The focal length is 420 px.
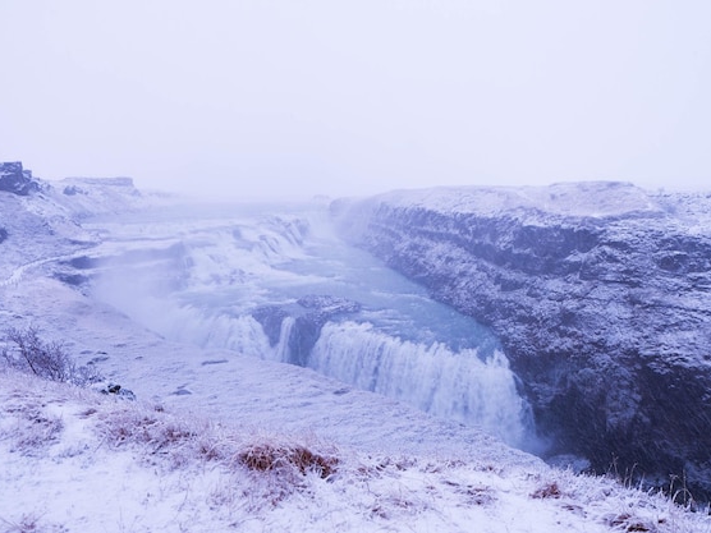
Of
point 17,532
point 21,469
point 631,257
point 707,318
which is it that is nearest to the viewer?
point 17,532

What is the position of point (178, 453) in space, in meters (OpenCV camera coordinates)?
(-2.36, 2.49, 5.63)

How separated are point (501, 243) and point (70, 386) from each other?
29.5m

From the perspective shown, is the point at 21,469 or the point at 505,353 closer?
the point at 21,469

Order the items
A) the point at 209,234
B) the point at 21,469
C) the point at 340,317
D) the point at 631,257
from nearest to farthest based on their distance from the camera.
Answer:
1. the point at 21,469
2. the point at 631,257
3. the point at 340,317
4. the point at 209,234

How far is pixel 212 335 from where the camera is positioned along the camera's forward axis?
27852mm

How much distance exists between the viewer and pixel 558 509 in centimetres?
506

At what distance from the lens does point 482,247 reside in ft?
114

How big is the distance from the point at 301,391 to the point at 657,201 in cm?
2697

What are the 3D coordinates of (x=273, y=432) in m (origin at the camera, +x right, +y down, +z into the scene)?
(-1.27, 2.57, 6.50)

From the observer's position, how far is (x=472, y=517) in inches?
187

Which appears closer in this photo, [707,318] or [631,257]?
[707,318]

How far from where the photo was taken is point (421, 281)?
38.1 meters

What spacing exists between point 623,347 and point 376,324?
1367 centimetres

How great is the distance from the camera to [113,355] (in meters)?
20.6

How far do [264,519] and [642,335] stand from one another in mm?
20332

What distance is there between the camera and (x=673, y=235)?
22.0 meters

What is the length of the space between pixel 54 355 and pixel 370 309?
61.0 ft

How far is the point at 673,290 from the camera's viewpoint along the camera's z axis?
65.8ft

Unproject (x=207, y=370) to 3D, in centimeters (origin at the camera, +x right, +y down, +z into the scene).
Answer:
(-721, 506, 2061)

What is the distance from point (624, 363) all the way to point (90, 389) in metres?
20.5

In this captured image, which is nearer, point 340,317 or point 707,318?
point 707,318

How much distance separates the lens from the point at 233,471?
207 inches
